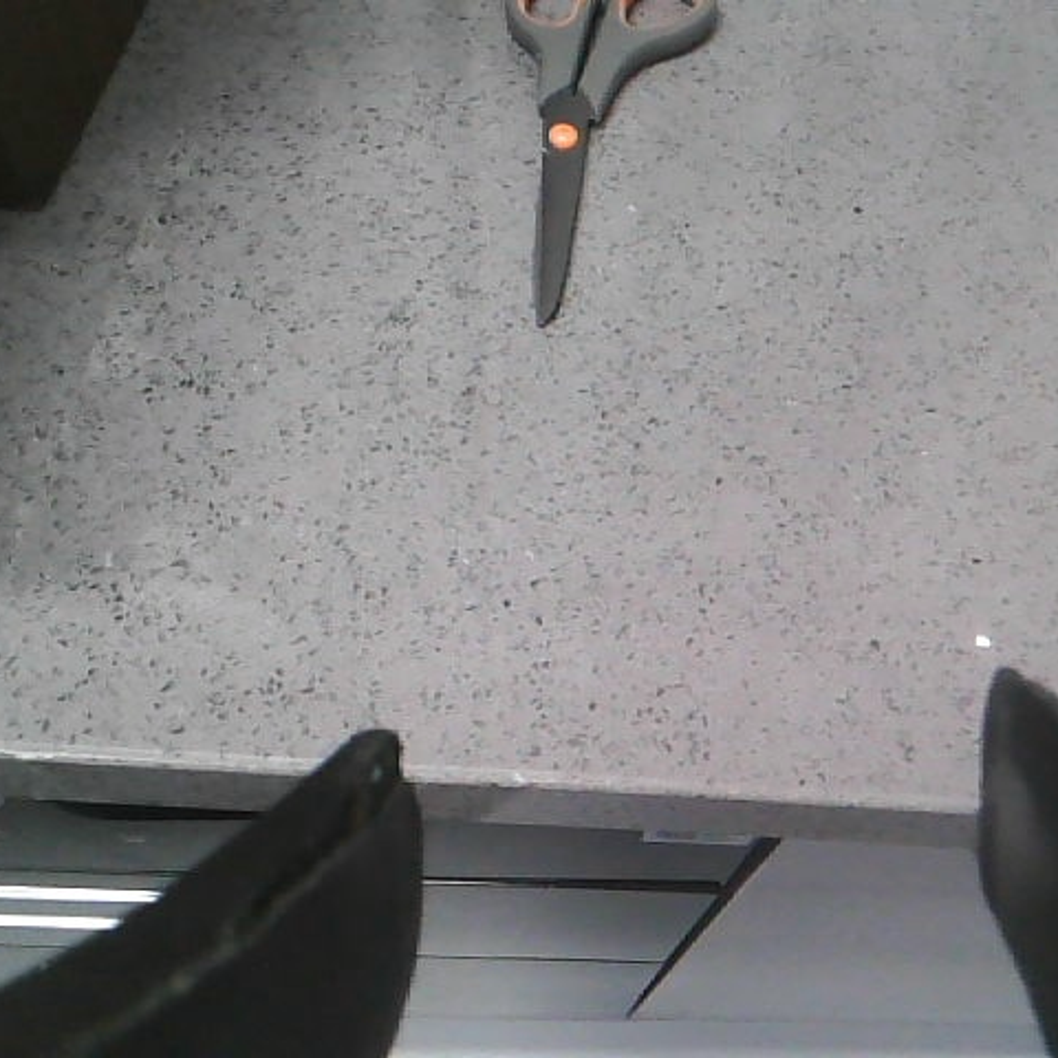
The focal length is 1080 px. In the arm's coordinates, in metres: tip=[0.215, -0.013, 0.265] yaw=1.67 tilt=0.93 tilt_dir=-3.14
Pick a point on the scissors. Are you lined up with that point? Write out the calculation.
Scissors: pixel (591, 49)
Spot straight below the gripper: (629, 1016)
Gap right in the image: about -0.019 m
Gap up in the image: about 0.331 m
Image right, in the arm's axes = (cos(yaw), sin(yaw)) = (cos(1.67), sin(1.67)) = (-0.099, 0.995)
Image up, in the arm's axes = (-sin(yaw), cos(yaw)) = (-0.995, -0.099)
Move = gap right * image right + gap up * image up = -0.019 * (-0.099, 0.995) + 0.331 * (-0.995, -0.099) = (-0.327, -0.052) m
New position = tip + move = (0.215, -0.013) + (-0.327, -0.052) = (-0.112, -0.065) m
Length of the move = sqrt((-0.327)^2 + (-0.052)^2) = 0.331 m
Lined up (within 0.02 m)? 0.331 >= 0.02, so no
